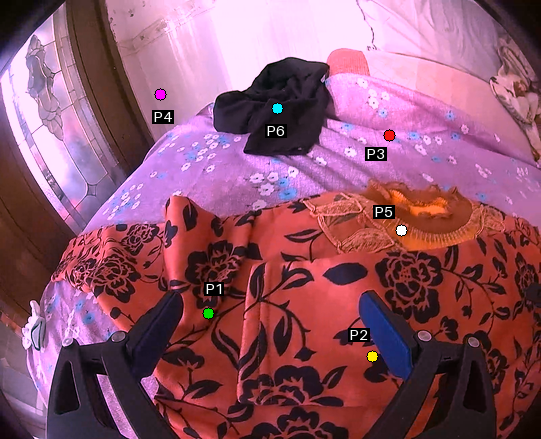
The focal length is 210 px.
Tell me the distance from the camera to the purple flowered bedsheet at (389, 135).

Somewhere near 322 mm.

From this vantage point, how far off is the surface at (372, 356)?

Somewhere near 112 mm.

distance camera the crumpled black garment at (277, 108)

I'd say 352 mm.

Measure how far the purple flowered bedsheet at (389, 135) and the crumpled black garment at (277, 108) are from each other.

About 224 mm.

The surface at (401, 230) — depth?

It's about 183 mm away.

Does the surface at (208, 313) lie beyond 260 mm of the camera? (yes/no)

No

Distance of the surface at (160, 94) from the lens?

I'd estimate 751 mm.

